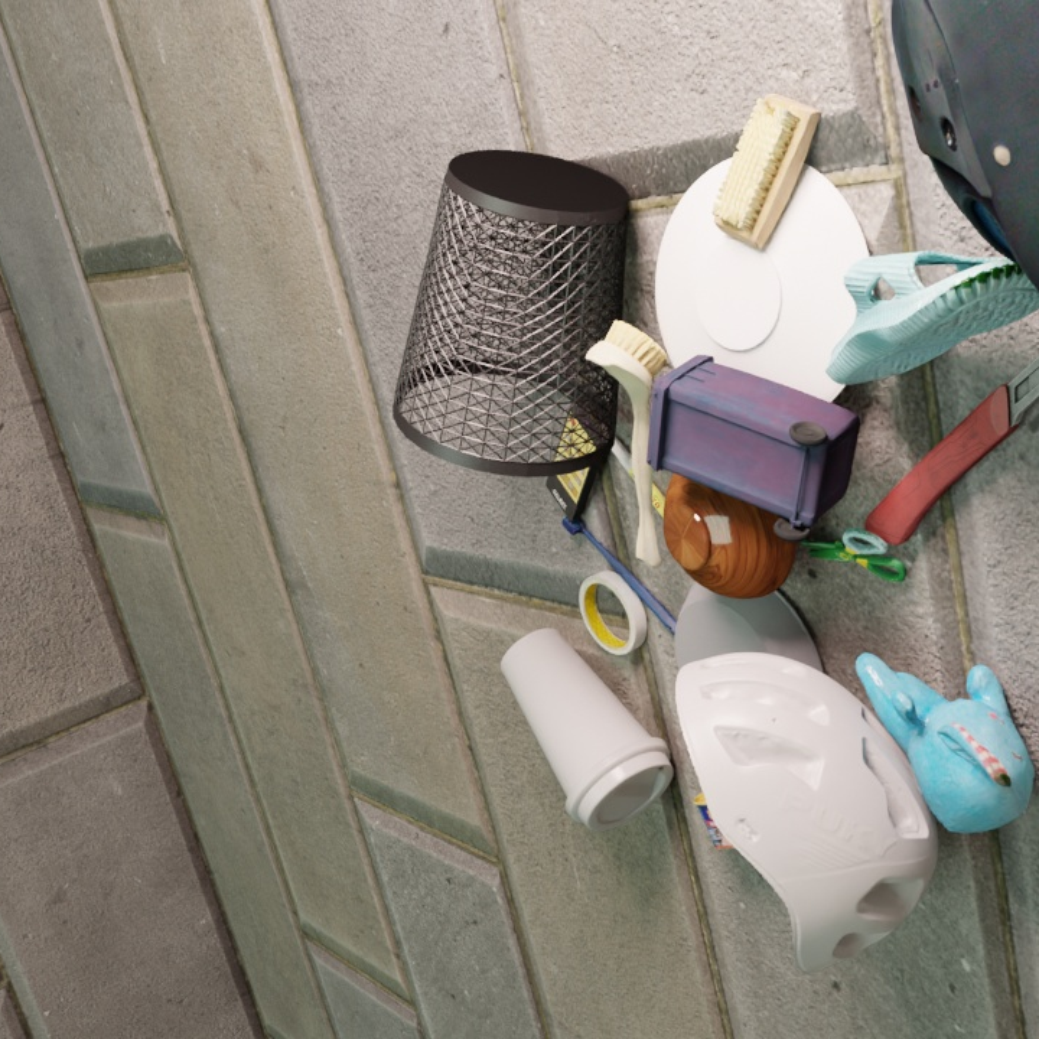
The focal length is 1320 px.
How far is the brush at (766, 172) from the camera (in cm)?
105.0
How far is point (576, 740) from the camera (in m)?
1.438
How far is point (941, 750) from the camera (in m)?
1.038
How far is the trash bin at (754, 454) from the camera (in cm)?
107.6
